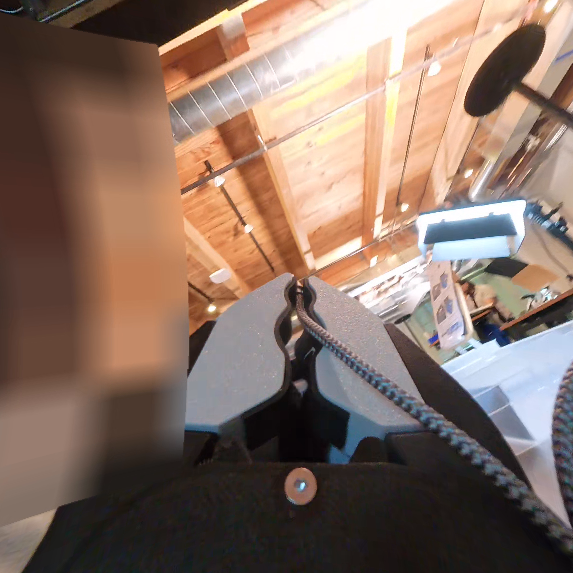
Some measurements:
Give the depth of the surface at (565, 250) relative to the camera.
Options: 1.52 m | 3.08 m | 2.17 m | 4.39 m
4.39 m
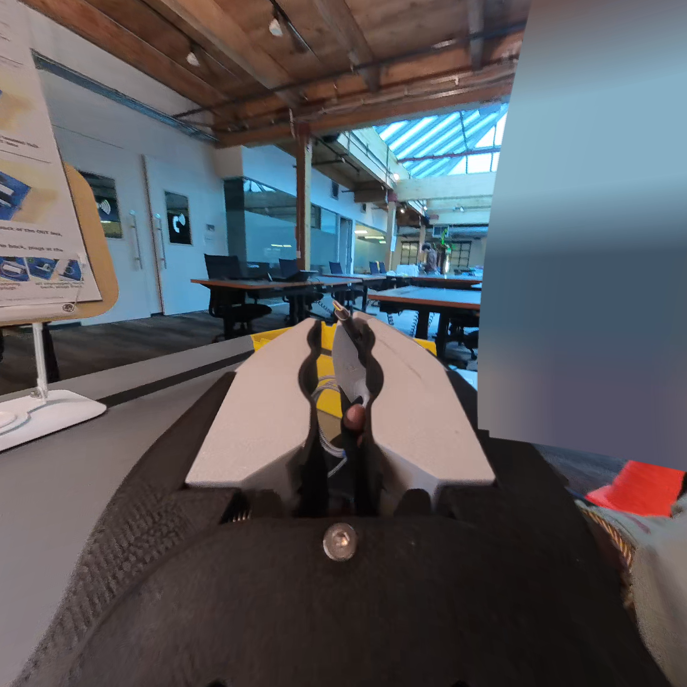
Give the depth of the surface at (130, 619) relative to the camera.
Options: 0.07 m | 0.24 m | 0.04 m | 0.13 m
0.04 m
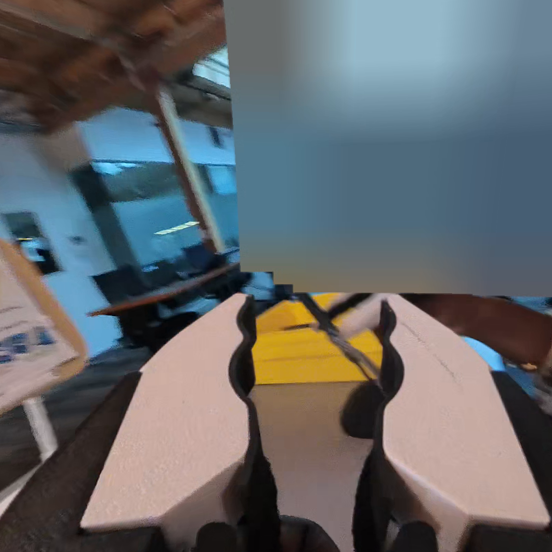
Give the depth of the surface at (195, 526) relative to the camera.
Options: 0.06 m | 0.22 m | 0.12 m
0.06 m
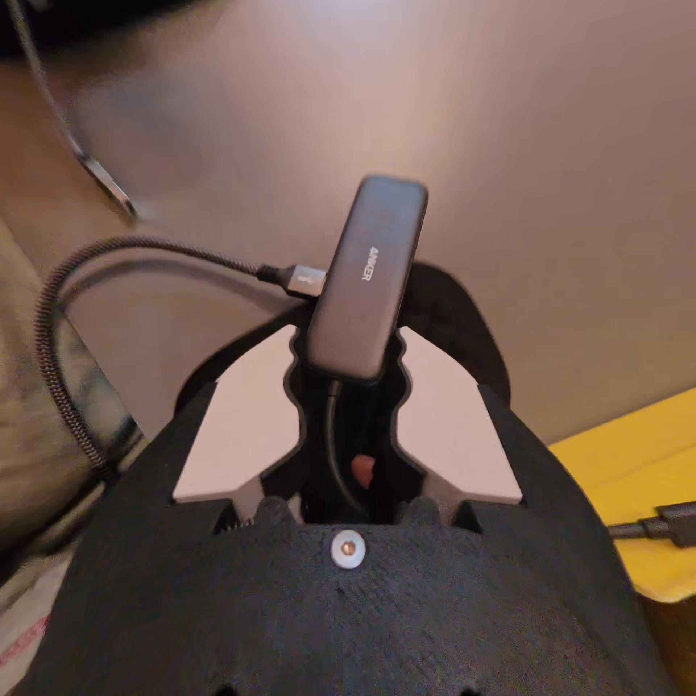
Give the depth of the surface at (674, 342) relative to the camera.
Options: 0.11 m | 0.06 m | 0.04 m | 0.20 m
0.20 m
